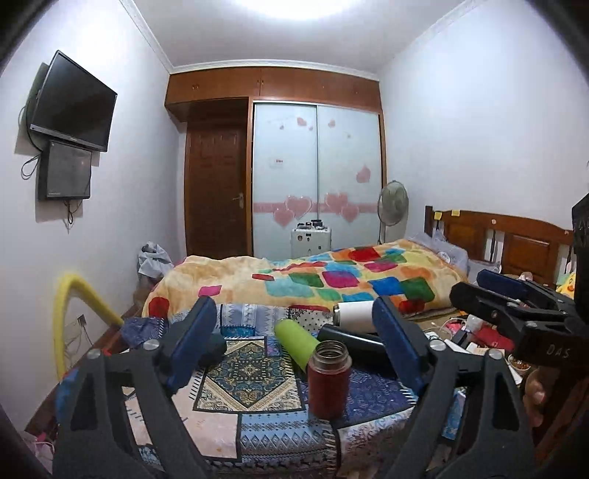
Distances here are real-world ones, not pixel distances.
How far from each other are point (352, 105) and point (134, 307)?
9.848 feet

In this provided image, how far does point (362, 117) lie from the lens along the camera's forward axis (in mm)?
2292

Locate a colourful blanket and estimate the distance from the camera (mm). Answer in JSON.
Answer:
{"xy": [331, 280], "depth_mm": 989}

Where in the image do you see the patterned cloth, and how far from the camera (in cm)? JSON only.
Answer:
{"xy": [235, 371], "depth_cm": 38.2}

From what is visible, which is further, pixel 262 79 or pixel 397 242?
pixel 262 79

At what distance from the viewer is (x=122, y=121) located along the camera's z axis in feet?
3.993

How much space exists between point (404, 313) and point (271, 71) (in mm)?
2607

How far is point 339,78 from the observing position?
2.165 meters

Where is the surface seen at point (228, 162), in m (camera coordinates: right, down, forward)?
(-0.866, -0.976, 2.747)

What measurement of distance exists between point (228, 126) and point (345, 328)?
2.947 meters

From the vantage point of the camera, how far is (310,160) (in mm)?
2308

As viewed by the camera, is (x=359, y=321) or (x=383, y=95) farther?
(x=383, y=95)

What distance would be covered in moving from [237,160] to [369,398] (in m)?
2.905

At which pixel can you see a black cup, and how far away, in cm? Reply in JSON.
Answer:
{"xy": [351, 340], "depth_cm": 40.7}

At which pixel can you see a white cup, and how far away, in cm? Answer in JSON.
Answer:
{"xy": [355, 313], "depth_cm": 49.6}

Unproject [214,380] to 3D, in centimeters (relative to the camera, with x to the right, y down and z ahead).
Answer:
(-15.4, 27.1, 34.8)

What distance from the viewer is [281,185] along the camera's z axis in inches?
91.14

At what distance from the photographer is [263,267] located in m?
1.219

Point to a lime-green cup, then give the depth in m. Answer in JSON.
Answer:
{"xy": [297, 340], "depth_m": 0.414}

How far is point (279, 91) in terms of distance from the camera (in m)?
2.106

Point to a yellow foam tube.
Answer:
(60,313)

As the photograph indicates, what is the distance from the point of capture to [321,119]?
7.376 feet

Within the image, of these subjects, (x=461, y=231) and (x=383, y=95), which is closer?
(x=461, y=231)
